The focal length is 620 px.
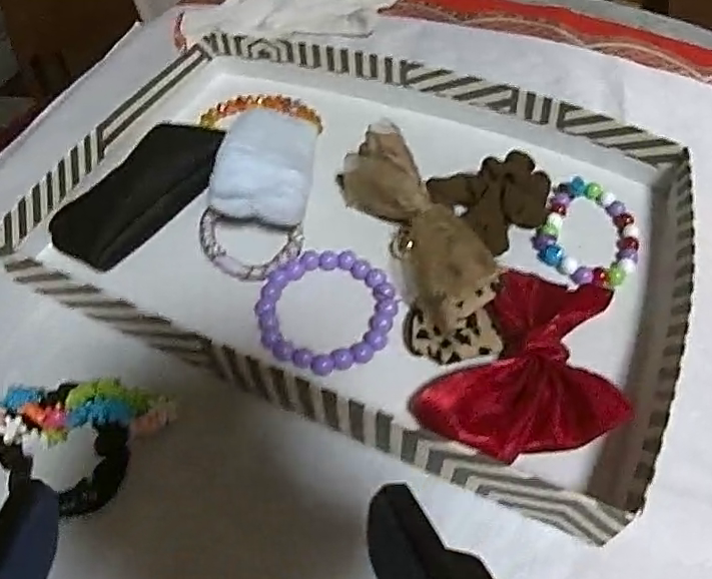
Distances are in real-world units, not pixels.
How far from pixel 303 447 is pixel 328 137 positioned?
0.203 metres

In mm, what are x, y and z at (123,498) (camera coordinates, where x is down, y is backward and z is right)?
(86, -229, -93)

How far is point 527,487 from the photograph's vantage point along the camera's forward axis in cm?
20.3

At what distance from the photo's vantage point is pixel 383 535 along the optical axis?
0.107 m

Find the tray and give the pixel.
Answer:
(315, 382)

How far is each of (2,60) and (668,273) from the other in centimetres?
241.8

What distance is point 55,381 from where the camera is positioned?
0.870 feet

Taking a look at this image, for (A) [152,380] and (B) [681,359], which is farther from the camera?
(A) [152,380]

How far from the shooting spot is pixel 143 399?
0.251 metres

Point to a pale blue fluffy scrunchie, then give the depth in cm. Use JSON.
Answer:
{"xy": [262, 176], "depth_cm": 28.6}

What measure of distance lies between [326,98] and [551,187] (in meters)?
0.159

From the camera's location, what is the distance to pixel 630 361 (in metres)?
0.267

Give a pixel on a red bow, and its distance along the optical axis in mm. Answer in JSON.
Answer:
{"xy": [526, 392], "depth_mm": 238}

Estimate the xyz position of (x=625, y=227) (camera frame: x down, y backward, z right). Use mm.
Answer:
(-35, -313, 149)

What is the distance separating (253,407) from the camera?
0.845 feet

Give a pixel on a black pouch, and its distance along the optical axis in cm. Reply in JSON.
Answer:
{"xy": [130, 206], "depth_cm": 30.2}

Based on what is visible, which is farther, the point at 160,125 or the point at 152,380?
the point at 160,125

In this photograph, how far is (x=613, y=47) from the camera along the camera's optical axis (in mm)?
462

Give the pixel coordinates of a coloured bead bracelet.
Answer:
(586, 236)

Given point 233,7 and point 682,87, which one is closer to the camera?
point 682,87

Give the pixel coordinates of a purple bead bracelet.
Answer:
(325,312)

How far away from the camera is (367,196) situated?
12.51 inches

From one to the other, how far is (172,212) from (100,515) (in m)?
0.171
